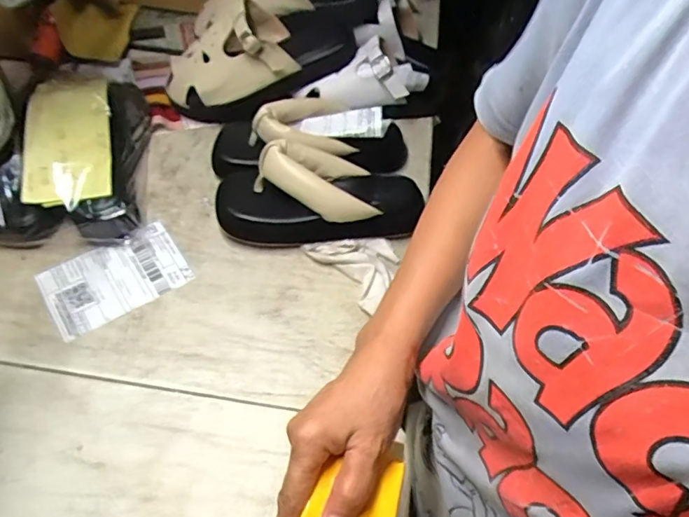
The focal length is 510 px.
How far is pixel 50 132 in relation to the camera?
0.581 metres

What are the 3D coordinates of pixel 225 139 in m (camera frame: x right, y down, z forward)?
(-0.165, -0.165, 0.705)

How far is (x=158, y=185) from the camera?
658 mm

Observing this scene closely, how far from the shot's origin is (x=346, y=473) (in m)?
0.301

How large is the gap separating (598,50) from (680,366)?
12.3 centimetres

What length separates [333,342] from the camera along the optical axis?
557 millimetres

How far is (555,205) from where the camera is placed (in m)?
0.207

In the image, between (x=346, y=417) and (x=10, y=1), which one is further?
(x=10, y=1)

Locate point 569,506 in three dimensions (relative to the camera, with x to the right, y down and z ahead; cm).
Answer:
(10.4, 11.5, 23.6)

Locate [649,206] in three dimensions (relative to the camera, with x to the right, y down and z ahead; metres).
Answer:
(0.105, -0.018, 0.176)

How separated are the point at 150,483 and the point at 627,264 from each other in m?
0.453

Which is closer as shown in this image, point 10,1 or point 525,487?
point 525,487

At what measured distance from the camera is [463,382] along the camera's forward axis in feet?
0.931

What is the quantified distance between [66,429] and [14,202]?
0.856 ft

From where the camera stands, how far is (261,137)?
64.1 centimetres

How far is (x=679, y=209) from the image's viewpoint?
0.553 feet

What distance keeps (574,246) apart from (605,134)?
0.144 ft

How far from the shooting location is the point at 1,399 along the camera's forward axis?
50.2cm

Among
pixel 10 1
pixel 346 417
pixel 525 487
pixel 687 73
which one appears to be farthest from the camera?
pixel 10 1

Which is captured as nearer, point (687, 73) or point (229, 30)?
point (687, 73)

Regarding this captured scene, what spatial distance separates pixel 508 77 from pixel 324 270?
0.348m

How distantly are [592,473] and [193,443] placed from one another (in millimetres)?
385

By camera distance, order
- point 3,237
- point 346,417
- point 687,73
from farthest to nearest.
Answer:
point 3,237
point 346,417
point 687,73
